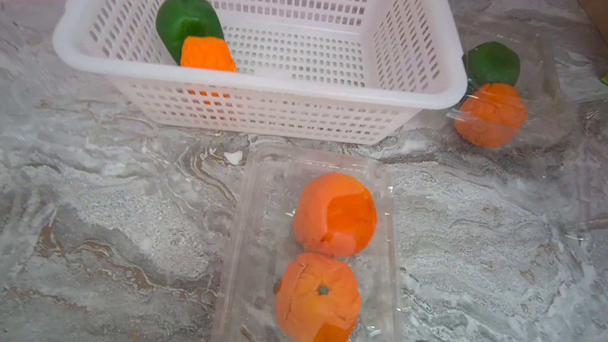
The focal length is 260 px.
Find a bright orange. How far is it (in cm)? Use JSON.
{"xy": [317, 296], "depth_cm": 18.3}
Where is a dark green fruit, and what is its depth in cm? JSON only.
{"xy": [491, 60], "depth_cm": 31.8}
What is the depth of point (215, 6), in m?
0.380
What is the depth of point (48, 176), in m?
0.273
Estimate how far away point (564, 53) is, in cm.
43.1
